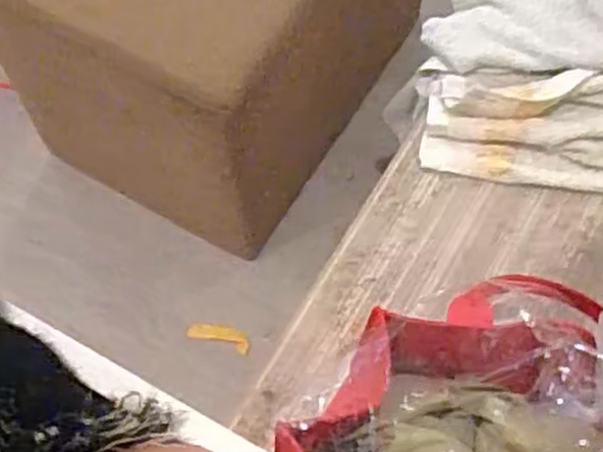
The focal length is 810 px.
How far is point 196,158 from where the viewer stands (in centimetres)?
112.1

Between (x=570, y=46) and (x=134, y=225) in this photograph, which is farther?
(x=134, y=225)

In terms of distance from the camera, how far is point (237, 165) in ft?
3.697

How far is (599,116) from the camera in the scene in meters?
0.881

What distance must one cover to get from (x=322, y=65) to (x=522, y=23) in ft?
1.098

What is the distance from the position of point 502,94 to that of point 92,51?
503 mm

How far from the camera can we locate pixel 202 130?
1.043 metres

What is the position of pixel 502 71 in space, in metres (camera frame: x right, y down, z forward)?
(0.227, -0.170, 0.918)

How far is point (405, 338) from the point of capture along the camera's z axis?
21.83 inches

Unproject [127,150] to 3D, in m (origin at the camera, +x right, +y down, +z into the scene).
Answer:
(-0.250, -0.106, 1.203)

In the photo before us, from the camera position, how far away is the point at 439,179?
0.890m

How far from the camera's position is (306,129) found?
1.235 meters

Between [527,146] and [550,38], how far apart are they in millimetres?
125

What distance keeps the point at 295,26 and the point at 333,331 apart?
1.635ft

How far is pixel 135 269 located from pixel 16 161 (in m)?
0.307

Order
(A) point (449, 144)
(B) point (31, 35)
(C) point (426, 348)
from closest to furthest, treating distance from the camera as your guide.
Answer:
(C) point (426, 348) → (A) point (449, 144) → (B) point (31, 35)

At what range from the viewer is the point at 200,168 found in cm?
114.4

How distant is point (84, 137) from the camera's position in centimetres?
125.4

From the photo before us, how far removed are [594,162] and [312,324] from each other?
0.357 m

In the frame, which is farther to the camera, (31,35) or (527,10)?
(31,35)

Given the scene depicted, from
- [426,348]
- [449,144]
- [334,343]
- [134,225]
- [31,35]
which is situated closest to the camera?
[426,348]

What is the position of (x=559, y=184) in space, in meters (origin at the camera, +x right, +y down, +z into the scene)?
(0.281, -0.043, 0.872)

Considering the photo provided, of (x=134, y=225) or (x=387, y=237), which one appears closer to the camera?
(x=387, y=237)
